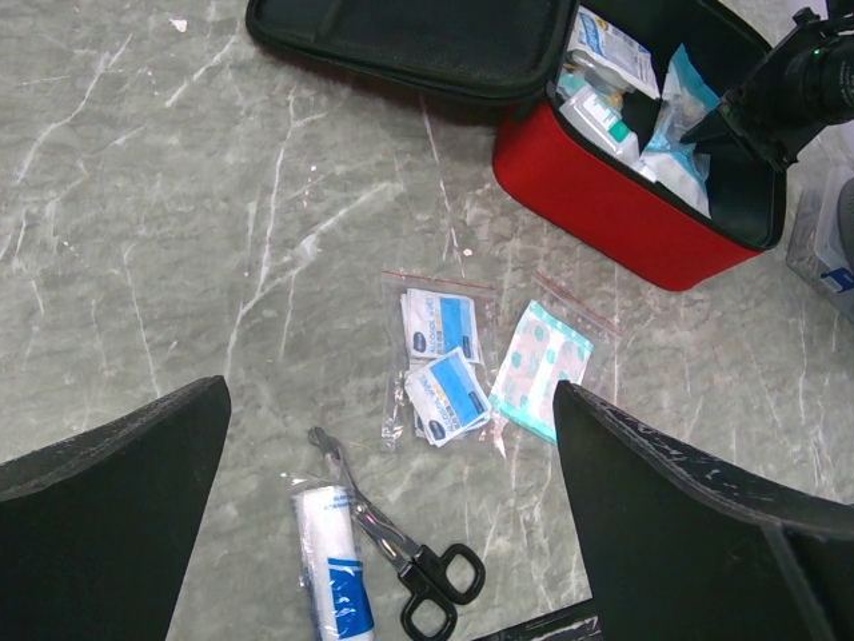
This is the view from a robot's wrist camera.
How far forward until the jaws are level with the bandage roll at pixel 331,568 in centimeters?
=> 1.0
how far left or right do the fingers have to go to be in line with the bandage roll at pixel 331,568
Measure in centimeters. Use signs: + is right.
=> -3.6
